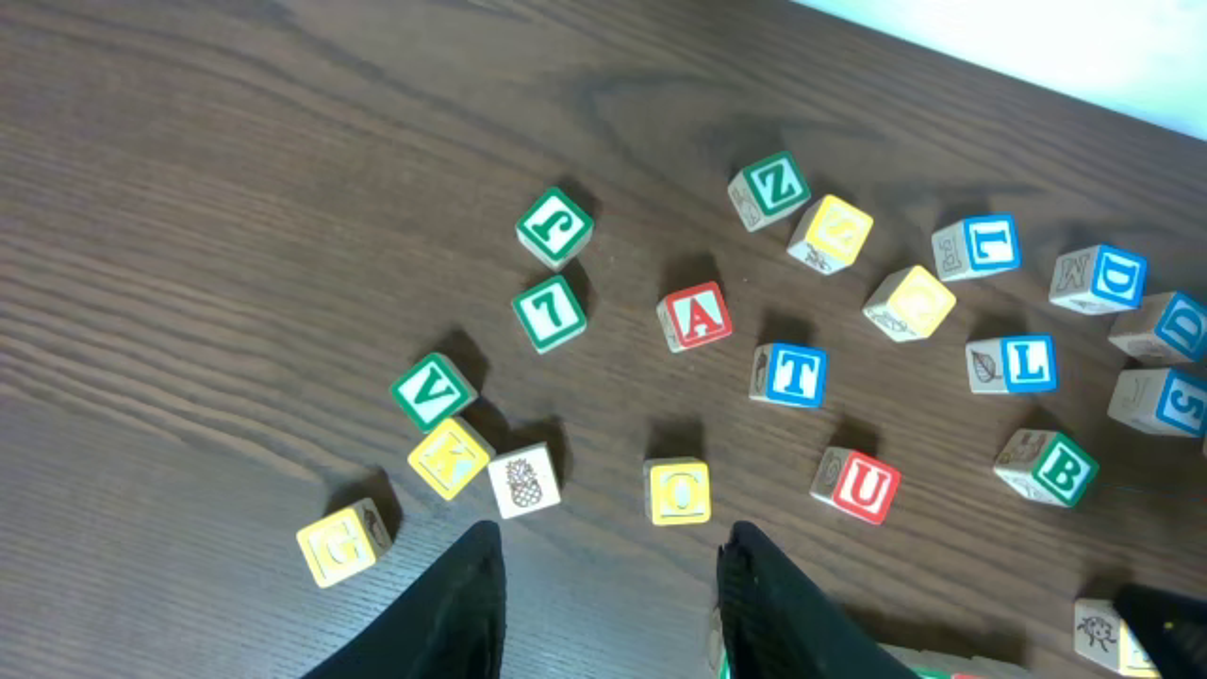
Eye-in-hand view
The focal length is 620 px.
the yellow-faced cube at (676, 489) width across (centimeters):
3.3
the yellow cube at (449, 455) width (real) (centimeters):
3.4
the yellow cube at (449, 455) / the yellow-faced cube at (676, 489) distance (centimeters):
11.5
